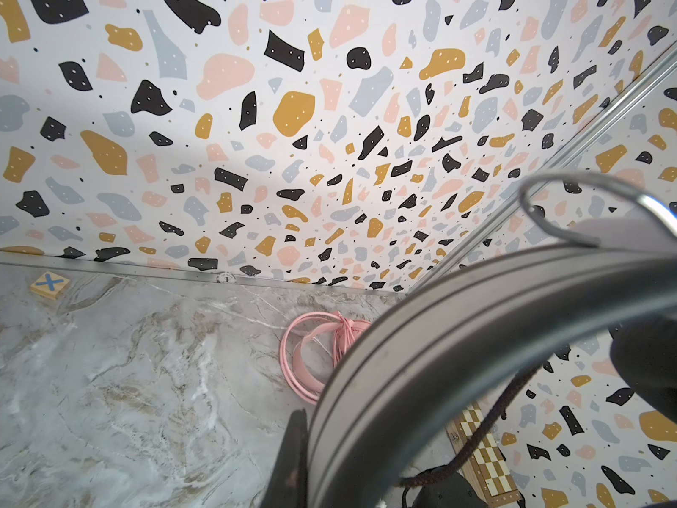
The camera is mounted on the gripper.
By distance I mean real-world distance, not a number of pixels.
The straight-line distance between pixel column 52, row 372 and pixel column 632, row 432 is 39 inches.
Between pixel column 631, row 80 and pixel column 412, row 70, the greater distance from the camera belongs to pixel column 631, row 80.
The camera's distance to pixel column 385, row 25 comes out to 15 inches.
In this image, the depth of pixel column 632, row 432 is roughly 23 inches.
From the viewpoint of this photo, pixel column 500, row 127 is 23 inches away.
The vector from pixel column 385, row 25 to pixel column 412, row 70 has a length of 3 inches.
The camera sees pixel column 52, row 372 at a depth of 13 inches.
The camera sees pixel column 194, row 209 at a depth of 18 inches.
